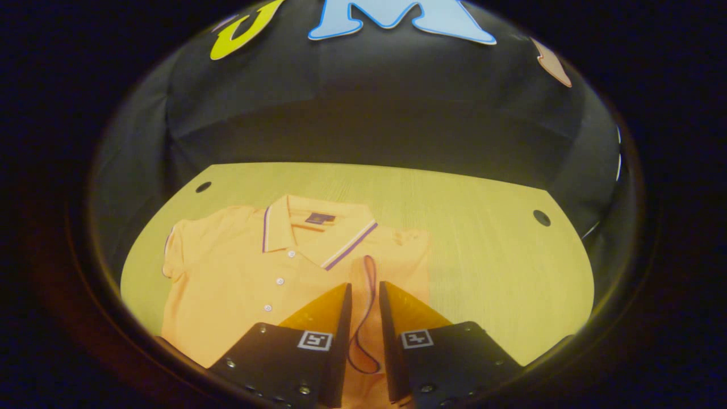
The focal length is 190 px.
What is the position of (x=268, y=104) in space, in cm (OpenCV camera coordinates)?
(-21.2, -26.2, 29.7)

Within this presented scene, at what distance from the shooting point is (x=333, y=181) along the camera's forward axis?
1.118 ft

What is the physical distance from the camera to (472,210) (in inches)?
10.65

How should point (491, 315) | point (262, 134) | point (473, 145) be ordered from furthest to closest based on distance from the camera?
1. point (262, 134)
2. point (473, 145)
3. point (491, 315)

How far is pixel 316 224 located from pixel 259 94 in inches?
14.30

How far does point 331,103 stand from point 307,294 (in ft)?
1.166

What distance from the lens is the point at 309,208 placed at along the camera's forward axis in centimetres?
27.9

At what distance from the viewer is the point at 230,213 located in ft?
0.808

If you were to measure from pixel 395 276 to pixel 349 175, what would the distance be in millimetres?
243

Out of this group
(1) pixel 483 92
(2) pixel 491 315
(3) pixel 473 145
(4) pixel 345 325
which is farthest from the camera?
(3) pixel 473 145

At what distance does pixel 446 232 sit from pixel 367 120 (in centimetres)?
26.5

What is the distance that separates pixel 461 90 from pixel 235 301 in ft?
1.624

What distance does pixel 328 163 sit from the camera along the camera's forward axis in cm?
40.1

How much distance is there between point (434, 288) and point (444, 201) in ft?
0.565

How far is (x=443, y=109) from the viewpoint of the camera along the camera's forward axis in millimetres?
264

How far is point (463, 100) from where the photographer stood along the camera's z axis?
0.781 ft

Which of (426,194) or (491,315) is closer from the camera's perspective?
(491,315)

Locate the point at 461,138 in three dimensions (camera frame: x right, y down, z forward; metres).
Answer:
(0.195, -0.160, 0.303)

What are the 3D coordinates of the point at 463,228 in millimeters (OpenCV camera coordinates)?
(147, 32, 241)

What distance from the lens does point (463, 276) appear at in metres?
0.181

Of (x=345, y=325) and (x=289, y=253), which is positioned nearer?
(x=345, y=325)

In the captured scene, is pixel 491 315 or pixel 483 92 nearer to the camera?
pixel 491 315

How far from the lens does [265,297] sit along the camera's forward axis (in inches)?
6.29
